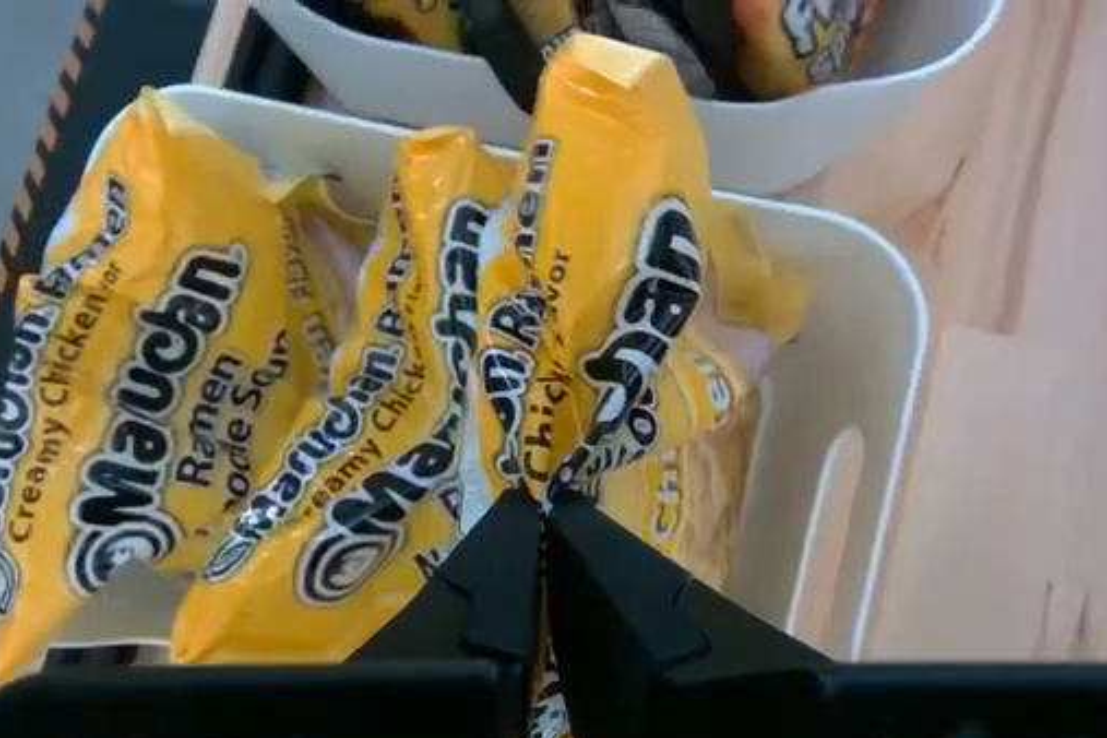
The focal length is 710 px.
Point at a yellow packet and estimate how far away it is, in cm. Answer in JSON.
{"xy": [177, 328], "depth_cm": 15.3}
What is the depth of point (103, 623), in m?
0.156
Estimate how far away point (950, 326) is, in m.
0.223
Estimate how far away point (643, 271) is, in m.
0.100
